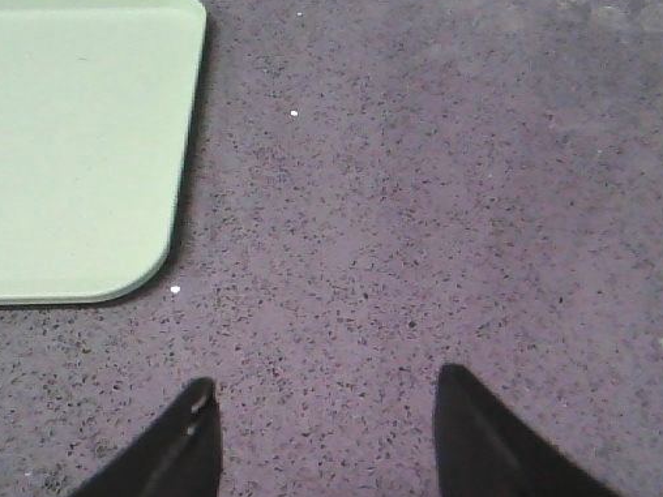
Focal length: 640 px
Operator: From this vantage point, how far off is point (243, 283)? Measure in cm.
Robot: 32.2 centimeters
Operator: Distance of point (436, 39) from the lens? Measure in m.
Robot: 0.447 meters
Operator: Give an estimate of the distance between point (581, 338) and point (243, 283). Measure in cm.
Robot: 16.3 centimeters
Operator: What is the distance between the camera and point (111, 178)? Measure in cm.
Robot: 36.6 centimeters
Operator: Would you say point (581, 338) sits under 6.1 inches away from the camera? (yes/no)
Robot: no
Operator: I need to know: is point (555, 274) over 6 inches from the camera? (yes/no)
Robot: yes
